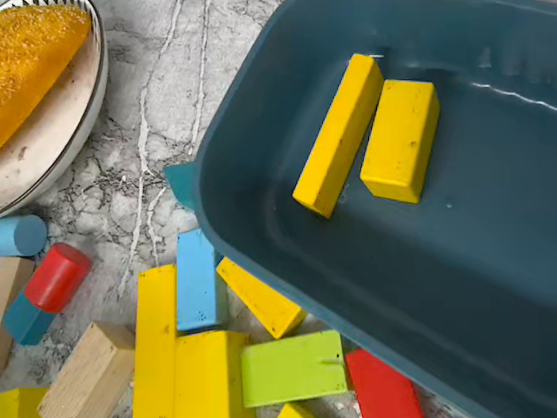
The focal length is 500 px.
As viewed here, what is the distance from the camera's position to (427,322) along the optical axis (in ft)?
0.86

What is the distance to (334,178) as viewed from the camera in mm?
289

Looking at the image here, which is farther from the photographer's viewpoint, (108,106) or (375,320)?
(108,106)

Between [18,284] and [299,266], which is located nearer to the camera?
[299,266]

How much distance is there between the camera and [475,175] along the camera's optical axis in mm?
271

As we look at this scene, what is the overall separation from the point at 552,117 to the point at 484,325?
0.11 m

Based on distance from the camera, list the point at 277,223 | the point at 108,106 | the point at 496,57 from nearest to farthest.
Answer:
the point at 496,57 < the point at 277,223 < the point at 108,106

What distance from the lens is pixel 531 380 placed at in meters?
0.23

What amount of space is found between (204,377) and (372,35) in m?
0.22

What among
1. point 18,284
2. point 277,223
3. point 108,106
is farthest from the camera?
point 108,106

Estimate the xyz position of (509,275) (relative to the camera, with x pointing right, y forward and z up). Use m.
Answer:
(0.119, 0.251, -0.031)

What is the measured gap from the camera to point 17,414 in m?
0.34

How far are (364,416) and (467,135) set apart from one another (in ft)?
0.50

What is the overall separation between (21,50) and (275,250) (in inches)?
9.98

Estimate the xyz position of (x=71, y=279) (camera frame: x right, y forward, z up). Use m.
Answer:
(-0.143, 0.362, -0.045)

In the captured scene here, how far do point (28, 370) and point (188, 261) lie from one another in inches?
6.05

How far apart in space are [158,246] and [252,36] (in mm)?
164

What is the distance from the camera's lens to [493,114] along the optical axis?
275 millimetres

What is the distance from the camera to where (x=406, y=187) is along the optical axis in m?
0.26

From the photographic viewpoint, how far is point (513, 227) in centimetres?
25.6

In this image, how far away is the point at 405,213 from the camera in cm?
28.3

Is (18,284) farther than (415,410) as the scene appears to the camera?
Yes

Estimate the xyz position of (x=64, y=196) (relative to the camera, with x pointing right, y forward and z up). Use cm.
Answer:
(-17.3, 41.7, 1.1)
